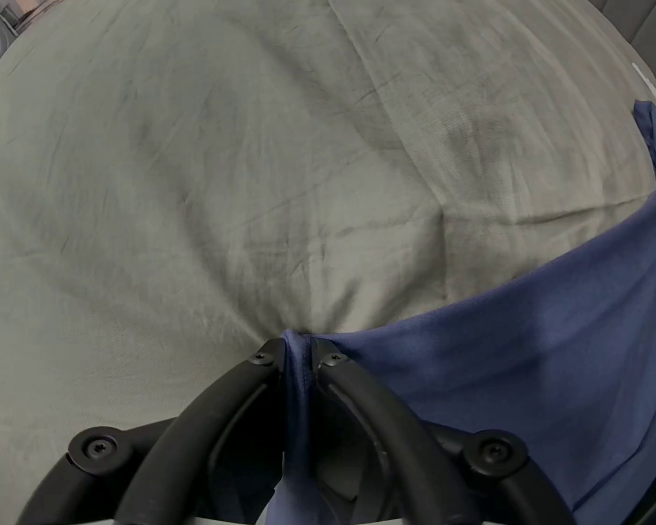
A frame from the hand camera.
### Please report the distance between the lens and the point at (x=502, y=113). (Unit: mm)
129 millimetres

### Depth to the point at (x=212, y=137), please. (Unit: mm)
116 millimetres

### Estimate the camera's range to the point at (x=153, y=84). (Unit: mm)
121 millimetres

